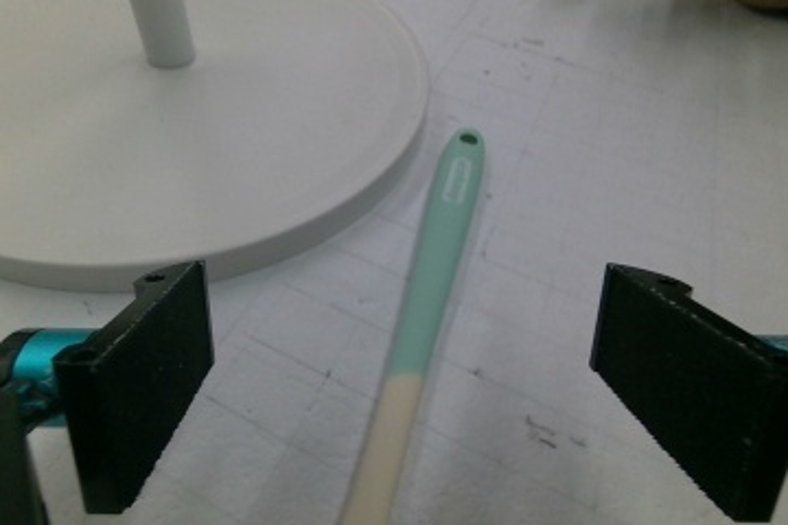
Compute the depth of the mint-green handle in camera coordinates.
6.6 inches.
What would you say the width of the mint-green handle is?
0.5 inches.
